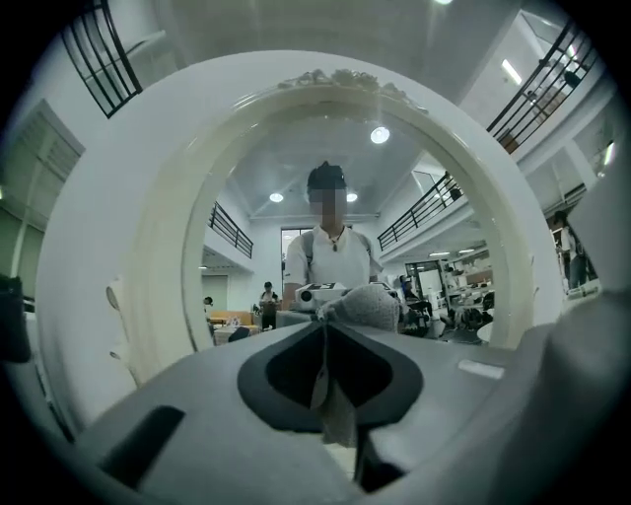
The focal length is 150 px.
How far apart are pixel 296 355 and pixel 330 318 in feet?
0.149

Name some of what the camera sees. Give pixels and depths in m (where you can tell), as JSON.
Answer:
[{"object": "mirror", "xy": [336, 168]}, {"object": "cloth", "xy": [372, 305], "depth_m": 0.113}]

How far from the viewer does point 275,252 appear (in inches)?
233.77

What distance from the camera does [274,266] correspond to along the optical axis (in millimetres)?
5760

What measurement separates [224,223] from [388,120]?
4.708m

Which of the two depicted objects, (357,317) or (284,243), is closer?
(357,317)

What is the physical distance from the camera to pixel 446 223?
3236mm

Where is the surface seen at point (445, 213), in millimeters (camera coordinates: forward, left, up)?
(3195, -3287, 990)

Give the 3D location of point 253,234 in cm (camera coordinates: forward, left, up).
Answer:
(596.3, 281.0, 71.0)

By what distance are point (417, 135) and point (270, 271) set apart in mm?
5953

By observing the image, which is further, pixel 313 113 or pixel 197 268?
pixel 313 113

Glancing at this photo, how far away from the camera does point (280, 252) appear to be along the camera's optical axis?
5961 millimetres

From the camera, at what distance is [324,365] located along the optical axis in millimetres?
97

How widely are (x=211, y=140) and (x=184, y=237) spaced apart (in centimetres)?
12.1

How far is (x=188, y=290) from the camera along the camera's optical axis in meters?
0.108

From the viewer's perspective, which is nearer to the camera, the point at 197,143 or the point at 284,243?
the point at 197,143

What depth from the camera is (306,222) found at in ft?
21.063

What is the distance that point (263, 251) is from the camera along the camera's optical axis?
230.43 inches
